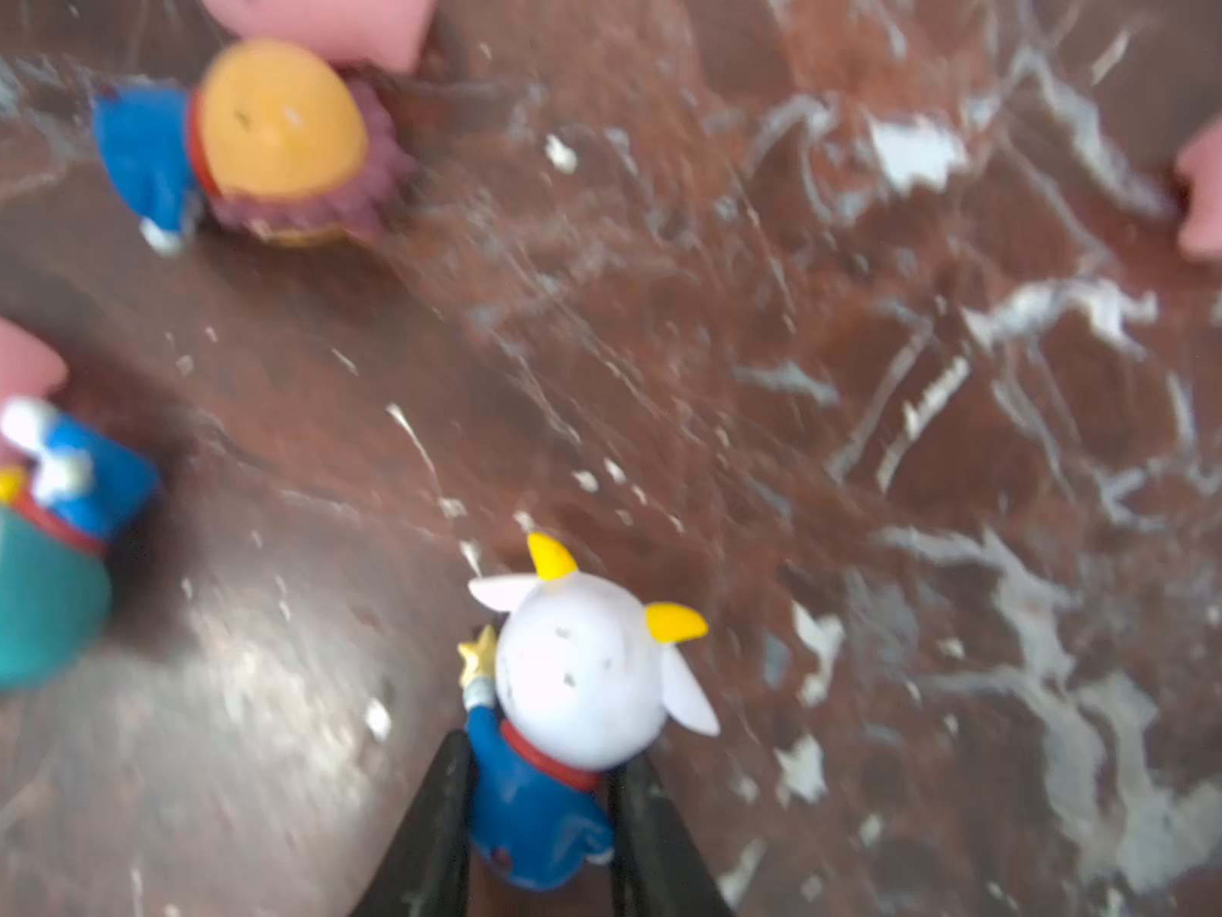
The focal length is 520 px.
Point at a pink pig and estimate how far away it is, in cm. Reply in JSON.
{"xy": [347, 30], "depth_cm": 9.7}
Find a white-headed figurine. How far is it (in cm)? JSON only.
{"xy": [591, 682], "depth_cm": 7.0}
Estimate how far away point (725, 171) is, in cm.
11.2
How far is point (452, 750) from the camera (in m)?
0.082
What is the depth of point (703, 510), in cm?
10.5
